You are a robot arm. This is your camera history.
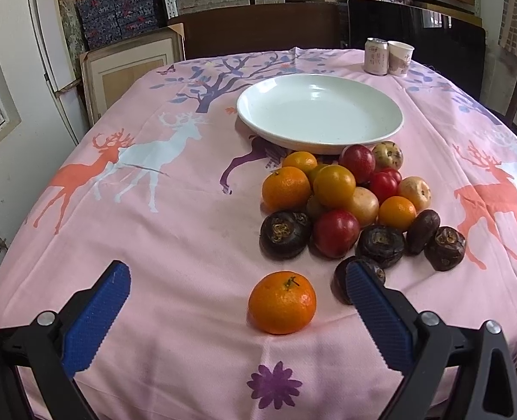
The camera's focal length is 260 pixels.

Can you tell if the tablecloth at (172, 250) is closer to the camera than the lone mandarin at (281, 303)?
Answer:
No
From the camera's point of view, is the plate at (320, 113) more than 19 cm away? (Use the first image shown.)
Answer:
Yes
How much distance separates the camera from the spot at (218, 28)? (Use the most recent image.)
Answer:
109.6 cm
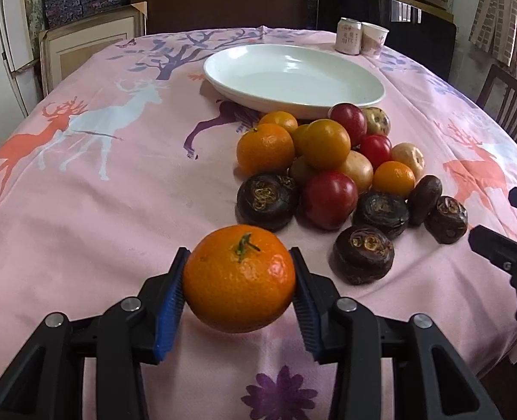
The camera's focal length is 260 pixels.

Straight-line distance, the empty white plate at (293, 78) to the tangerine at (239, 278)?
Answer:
35.8 cm
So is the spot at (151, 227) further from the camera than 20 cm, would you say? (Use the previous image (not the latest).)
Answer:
Yes
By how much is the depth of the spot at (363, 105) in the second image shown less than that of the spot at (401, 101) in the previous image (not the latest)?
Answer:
18.6 cm
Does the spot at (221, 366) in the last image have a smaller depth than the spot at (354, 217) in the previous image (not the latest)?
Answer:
Yes
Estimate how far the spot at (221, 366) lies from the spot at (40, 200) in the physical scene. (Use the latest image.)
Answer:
20.2 cm
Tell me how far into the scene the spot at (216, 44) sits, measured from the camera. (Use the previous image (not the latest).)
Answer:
115.0 cm
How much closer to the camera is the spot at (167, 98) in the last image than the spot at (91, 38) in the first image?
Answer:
80.5 cm
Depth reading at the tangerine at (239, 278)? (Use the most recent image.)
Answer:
9.0 cm
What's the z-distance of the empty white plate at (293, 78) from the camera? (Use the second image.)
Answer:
36.4 cm
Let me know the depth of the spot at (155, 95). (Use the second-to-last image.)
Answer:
51.6 cm
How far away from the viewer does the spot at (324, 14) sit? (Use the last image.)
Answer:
100.3 cm
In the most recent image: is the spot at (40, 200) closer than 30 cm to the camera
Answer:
Yes
